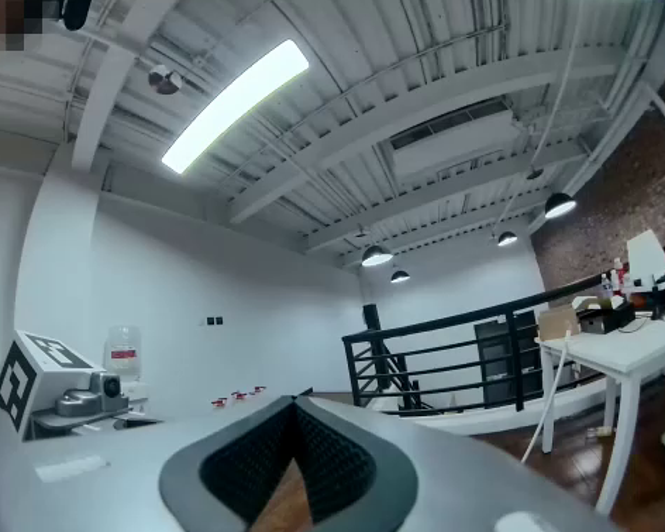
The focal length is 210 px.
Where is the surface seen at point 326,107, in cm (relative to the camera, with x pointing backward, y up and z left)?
(-181.8, 149.9, 1.5)

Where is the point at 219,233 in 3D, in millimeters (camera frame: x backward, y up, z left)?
(-2550, 456, 1472)

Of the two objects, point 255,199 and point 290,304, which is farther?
point 290,304

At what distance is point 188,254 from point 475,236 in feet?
24.11

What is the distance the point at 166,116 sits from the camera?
54.67 inches

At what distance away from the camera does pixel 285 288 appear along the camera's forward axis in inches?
137.73

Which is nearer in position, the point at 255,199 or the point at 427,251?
the point at 255,199

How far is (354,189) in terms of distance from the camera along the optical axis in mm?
3261

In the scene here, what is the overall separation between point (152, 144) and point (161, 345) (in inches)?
79.11

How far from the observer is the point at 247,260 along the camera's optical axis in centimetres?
289.0

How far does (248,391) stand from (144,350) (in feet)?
4.50

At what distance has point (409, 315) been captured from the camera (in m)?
6.60

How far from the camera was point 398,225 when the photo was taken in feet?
16.00

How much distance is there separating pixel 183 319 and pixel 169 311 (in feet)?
0.58

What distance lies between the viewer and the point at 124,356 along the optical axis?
1076mm

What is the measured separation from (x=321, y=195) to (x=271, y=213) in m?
0.86

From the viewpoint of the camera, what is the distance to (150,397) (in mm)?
1249

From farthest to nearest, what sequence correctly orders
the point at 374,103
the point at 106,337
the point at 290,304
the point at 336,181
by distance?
the point at 290,304
the point at 336,181
the point at 374,103
the point at 106,337

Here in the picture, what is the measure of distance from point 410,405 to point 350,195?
4196mm

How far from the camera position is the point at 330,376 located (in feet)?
13.24

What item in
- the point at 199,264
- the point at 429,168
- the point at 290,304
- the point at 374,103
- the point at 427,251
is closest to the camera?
the point at 374,103

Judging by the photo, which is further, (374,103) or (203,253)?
(203,253)

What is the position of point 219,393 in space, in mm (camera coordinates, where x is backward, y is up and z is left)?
(-1887, -1402, 1228)
